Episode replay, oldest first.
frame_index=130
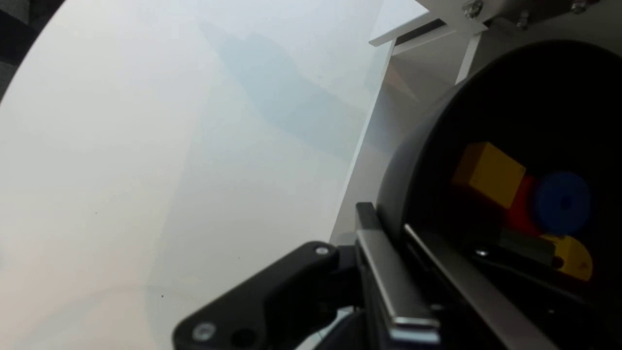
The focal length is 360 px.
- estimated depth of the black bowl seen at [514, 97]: 0.181m
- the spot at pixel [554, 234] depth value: 0.195m
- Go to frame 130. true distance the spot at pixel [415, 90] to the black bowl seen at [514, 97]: 0.168m
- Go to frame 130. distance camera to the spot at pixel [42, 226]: 0.320m
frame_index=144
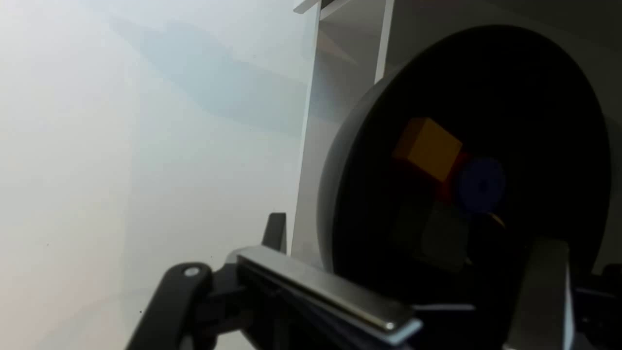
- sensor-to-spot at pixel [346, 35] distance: 0.323m
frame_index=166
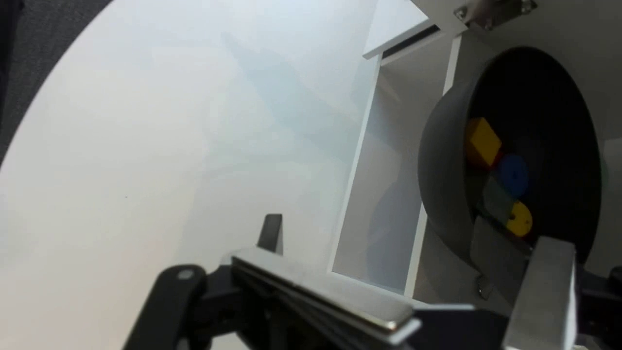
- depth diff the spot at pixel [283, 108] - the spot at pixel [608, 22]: 0.135m
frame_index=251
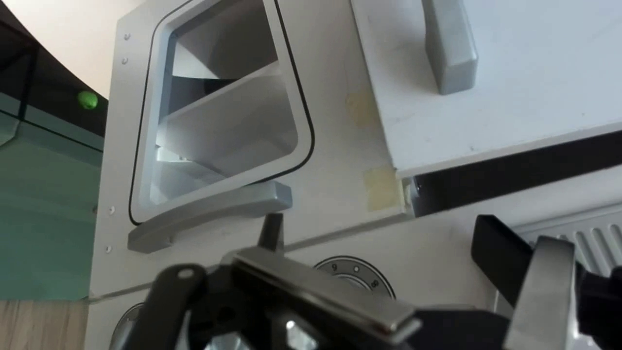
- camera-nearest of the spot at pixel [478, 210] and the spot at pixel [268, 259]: The spot at pixel [268, 259]
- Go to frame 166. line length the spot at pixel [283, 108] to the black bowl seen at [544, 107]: 0.265m
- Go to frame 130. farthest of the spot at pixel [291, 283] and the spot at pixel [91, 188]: The spot at pixel [91, 188]
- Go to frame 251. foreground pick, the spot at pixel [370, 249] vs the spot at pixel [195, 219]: The spot at pixel [370, 249]
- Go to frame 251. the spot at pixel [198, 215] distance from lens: 0.237m
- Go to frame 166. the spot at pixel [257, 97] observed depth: 0.414m
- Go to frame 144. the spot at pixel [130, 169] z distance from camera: 0.331m
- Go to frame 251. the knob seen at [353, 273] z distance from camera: 0.207m
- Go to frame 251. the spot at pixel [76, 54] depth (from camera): 0.546m
